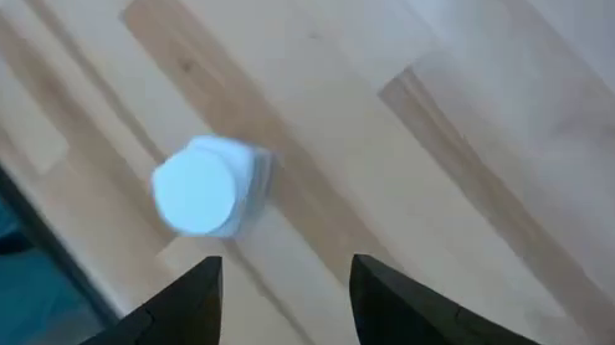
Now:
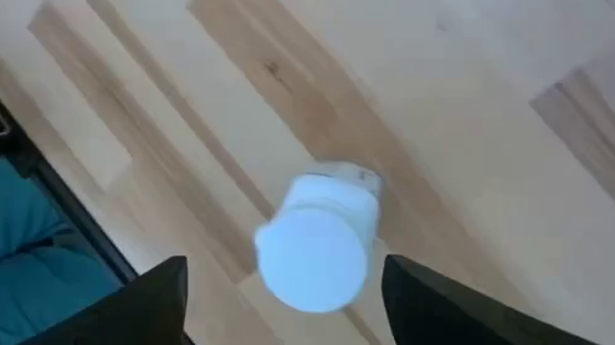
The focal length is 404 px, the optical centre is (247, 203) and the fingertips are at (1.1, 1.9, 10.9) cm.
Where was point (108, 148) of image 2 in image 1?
[47, 137]
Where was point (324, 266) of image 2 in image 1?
[204, 194]
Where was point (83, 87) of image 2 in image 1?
[27, 83]
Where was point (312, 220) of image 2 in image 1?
[196, 159]
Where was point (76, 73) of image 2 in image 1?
[21, 72]
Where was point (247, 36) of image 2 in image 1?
[167, 41]
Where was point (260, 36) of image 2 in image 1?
[177, 41]
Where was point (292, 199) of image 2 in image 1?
[186, 150]
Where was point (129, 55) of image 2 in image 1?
[69, 55]
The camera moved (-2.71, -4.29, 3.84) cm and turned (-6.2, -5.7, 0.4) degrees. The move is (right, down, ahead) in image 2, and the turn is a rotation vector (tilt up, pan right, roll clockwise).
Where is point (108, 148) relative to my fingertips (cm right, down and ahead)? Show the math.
In image 1: (47, 137)
Lens distortion: small
Without the rotation = (47, 137) rotated by (6.2, 5.7, -0.4) degrees = (90, 96)
Shift in y = 96 − 148 = -52 px
Pixels from centre = 96 − 203 = -107 px
Depth = (focal length × move down − pixels from centre × move ahead) ÷ shift = (404 × (-4.29) − (-107) × 3.84) ÷ (-52) = (-1733.16 − (-410.88)) ÷ (-52) = -1322.28 ÷ (-52) = 25.4 cm
Right of the camera = (x − centre x) × depth ÷ focal length = (108 − 247) × 25.4 ÷ 404 = -8.7 cm
Down from the camera = (y − centre y) × depth ÷ focal length = (148 − 203) × 25.4 ÷ 404 = -3.5 cm
From the fingertips = (right, down, depth) − fingertips = (-8.7, -3.5, 25.4) − (1.1, 1.9, 10.9) = (-9.8, -5.4, 14.5) cm
Would closing now pinch that exact spot? no
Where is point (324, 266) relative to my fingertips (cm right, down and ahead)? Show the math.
In image 1: (204, 194)
Lens distortion: small
Without the rotation = (204, 194) rotated by (6.2, 5.7, -0.4) degrees = (244, 150)
Shift in y = 150 − 266 = -116 px
Pixels from centre = 150 − 203 = -53 px
Depth = (focal length × move down − pixels from centre × move ahead) ÷ shift = (404 × (-4.29) − (-53) × 3.84) ÷ (-116) = (-1733.16 − (-203.52)) ÷ (-116) = -1529.64 ÷ (-116) = 13.2 cm
Right of the camera = (x − centre x) × depth ÷ focal length = (324 − 247) × 13.2 ÷ 404 = 2.5 cm
Down from the camera = (y − centre y) × depth ÷ focal length = (266 − 203) × 13.2 ÷ 404 = 2.1 cm
From the fingertips = (right, down, depth) − fingertips = (2.5, 2.1, 13.2) − (1.1, 1.9, 10.9) = (1.4, 0.2, 2.3) cm
Would closing now pinch that exact spot? no
